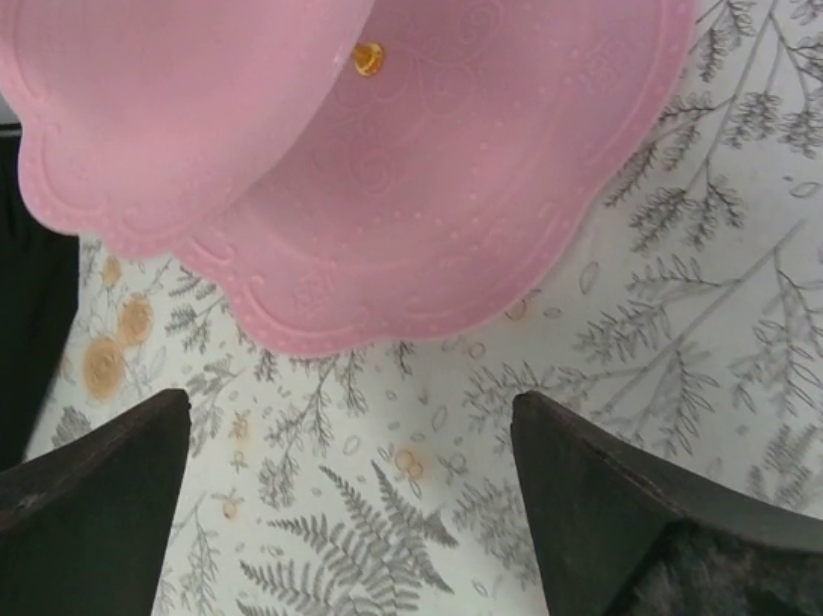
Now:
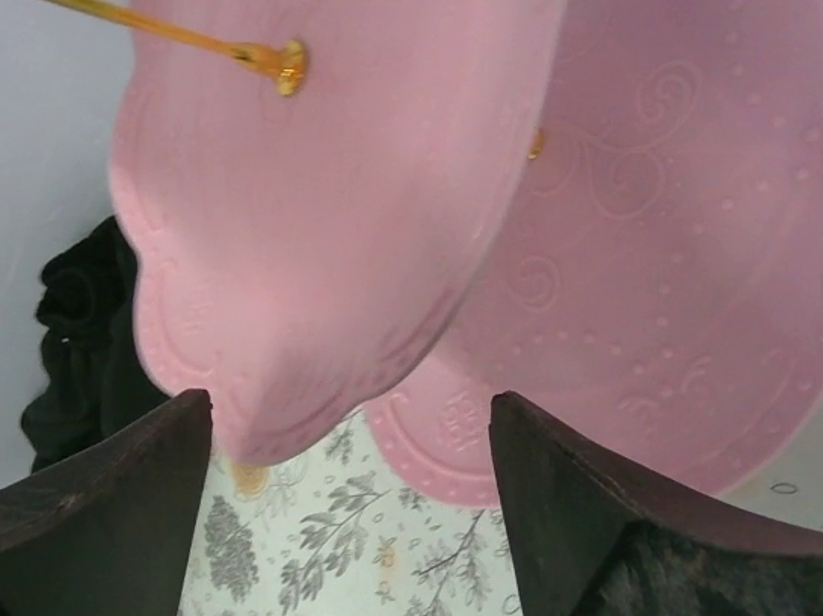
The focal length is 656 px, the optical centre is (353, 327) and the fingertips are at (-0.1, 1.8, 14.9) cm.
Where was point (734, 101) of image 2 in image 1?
[524, 28]
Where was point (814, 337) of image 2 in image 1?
[572, 192]
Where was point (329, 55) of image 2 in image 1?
out of view
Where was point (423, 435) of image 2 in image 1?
[278, 307]
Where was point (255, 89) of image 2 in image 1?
out of view
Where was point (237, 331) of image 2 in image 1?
[128, 172]
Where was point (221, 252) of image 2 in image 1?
[108, 116]
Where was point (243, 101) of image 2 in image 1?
out of view
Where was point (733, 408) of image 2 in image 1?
[518, 249]
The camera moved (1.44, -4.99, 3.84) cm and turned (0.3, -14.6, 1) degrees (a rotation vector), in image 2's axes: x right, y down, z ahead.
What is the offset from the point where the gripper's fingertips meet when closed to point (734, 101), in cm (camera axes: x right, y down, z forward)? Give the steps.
Same point in image 1: (524, 28)
Lens distortion: small
Without the rotation = (524, 28) rotated by (-0.3, 14.6, -1) degrees = (713, -4)
Disparity in y = -4 − 101 = -105 px
Pixels from centre = -4 − 327 = -331 px
Depth = (focal length × move down − pixels from centre × move ahead) ÷ disparity = (656 × (-4.99) − (-331) × 3.84) ÷ (-105) = (-3273.44 − (-1271.04)) ÷ (-105) = -2002.4 ÷ (-105) = 19.1 cm
Right of the camera ≈ 11.3 cm
Down from the camera ≈ -6.6 cm
From the fingertips = (right, down, depth) − fingertips = (11.3, -6.6, 19.1) − (-0.1, 1.8, 14.9) = (11.4, -8.4, 4.2) cm
If I closed now, would that point be between the fingertips? no
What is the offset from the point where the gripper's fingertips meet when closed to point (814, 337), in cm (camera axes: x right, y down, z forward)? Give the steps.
Same point in image 1: (572, 192)
Lens distortion: small
Without the rotation = (572, 192) rotated by (-0.3, 14.6, -1) degrees = (777, 172)
Disparity in y = 172 − 337 = -165 px
Pixels from centre = 172 − 327 = -155 px
Depth = (focal length × move down − pixels from centre × move ahead) ÷ disparity = (656 × (-4.99) − (-155) × 3.84) ÷ (-165) = (-3273.44 − (-595.2)) ÷ (-165) = -2678.24 ÷ (-165) = 16.2 cm
Right of the camera = (x − centre x) × depth ÷ focal length = (814 − 353) × 16.2 ÷ 656 = 11.4 cm
Down from the camera = (y − centre y) × depth ÷ focal length = (337 − 327) × 16.2 ÷ 656 = 0.2 cm
From the fingertips = (right, down, depth) − fingertips = (11.4, 0.2, 16.2) − (-0.1, 1.8, 14.9) = (11.5, -1.6, 1.3) cm
If I closed now, would that point be between the fingertips? no
